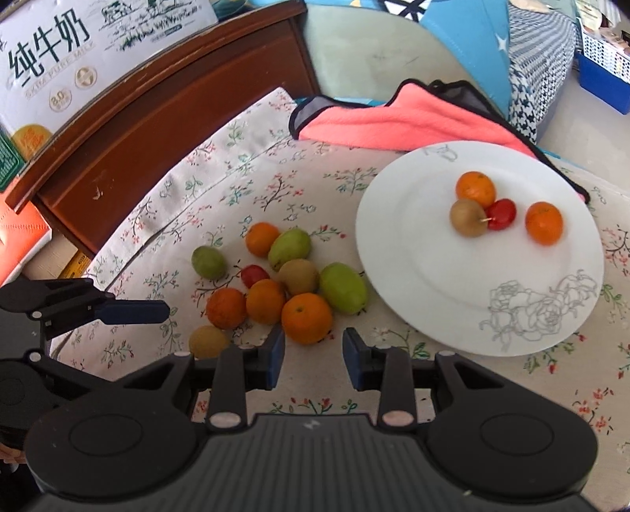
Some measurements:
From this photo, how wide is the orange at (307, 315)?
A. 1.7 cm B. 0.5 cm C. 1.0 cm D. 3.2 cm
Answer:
D.
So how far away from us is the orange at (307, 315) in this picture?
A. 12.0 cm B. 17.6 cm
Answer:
B.
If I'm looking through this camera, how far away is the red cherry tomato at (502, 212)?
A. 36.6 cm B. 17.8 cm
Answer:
B.
